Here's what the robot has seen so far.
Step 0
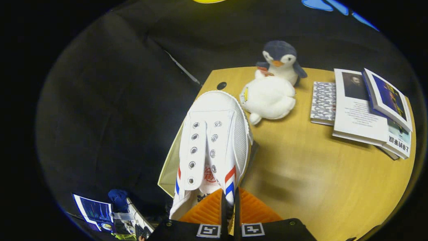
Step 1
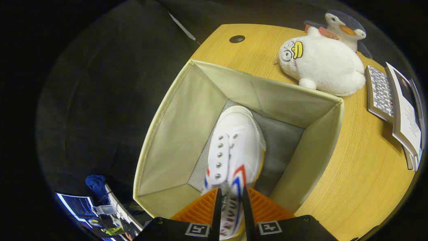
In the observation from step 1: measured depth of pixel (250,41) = 353 mm.
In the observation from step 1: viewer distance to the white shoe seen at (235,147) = 152 mm.
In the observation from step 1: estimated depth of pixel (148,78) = 637 mm.
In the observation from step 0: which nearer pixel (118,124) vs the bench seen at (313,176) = The bench seen at (313,176).
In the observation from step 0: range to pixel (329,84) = 286 mm.
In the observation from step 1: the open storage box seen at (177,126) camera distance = 199 mm.
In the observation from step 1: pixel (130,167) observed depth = 724 mm.
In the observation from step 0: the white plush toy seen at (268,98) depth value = 347 mm.
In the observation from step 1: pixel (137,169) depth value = 154 mm.
